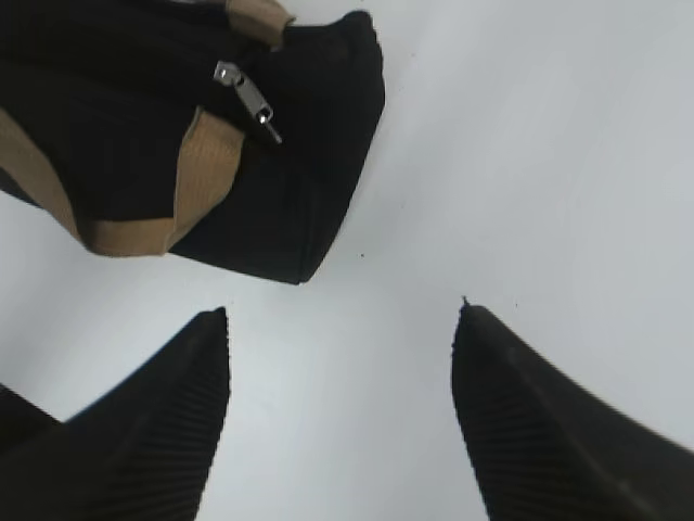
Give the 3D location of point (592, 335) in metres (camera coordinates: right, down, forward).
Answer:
(0.188, 0.074, 0.414)

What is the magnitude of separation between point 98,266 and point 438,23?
319 millimetres

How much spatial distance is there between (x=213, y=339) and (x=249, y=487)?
0.340 m

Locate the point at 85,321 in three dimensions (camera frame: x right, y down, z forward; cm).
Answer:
(-19.6, 6.0, 39.7)

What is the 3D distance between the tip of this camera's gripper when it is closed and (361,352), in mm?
290

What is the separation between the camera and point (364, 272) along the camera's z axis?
40.8 cm

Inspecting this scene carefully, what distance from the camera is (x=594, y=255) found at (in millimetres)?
417

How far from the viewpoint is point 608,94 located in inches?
16.59

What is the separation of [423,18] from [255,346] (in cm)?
28.3

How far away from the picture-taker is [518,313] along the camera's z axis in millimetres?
412

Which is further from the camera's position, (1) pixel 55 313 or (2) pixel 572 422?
(1) pixel 55 313

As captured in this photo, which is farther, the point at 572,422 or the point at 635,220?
the point at 635,220

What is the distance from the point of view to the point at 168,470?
8.1 cm

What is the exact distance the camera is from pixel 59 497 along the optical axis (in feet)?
0.191

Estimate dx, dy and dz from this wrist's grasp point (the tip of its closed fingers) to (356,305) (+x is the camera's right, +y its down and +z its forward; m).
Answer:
(0.006, 0.024, 0.285)

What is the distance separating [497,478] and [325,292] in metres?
0.314

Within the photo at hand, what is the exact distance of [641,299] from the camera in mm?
417

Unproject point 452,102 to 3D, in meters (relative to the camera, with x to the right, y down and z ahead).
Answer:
(0.081, -0.108, 0.416)

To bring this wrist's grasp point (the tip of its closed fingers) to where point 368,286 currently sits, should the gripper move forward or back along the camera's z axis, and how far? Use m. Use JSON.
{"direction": "forward", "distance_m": 0.286}

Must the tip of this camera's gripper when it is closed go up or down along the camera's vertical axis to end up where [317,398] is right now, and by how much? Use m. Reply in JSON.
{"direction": "down", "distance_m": 0.094}

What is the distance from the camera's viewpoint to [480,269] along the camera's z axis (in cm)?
41.2

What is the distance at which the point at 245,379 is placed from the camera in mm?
400

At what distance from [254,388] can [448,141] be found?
24.0 centimetres

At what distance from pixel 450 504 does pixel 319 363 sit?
0.144 meters
